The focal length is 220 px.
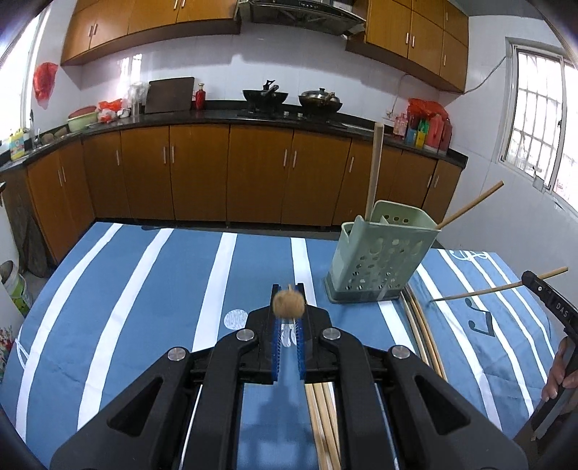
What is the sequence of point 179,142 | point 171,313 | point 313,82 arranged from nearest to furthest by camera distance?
point 171,313
point 179,142
point 313,82

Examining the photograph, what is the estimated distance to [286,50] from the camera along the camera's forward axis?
4.382 feet

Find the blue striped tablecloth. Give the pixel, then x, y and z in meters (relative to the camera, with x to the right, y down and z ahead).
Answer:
(152, 300), at (-0.190, 0.092, 0.260)

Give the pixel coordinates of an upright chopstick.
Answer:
[374, 170]

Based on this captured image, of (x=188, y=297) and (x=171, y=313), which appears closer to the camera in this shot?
(x=171, y=313)

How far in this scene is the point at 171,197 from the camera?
1.340 m

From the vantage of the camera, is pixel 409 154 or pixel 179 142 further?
pixel 409 154

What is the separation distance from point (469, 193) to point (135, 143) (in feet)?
8.436

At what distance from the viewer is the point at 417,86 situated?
1.553 metres

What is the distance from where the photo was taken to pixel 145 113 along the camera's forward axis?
1367mm

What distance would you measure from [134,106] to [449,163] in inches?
104.68

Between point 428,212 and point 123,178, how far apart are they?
7.974 ft

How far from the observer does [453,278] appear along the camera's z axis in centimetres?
39.9

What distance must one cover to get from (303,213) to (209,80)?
1.326 meters

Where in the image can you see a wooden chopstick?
[288,306]

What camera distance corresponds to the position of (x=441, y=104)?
63.08 inches

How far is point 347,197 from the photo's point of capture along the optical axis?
153.6cm

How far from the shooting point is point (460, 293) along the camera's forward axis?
0.359m

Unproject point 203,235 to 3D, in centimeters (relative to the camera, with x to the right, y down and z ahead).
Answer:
(-16.0, 0.1, 40.2)

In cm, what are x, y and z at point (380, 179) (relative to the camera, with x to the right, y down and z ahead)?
(66.6, -39.5, 147.7)

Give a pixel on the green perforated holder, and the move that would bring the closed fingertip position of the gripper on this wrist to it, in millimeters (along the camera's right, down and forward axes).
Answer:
[379, 260], offset (120, -1, 144)
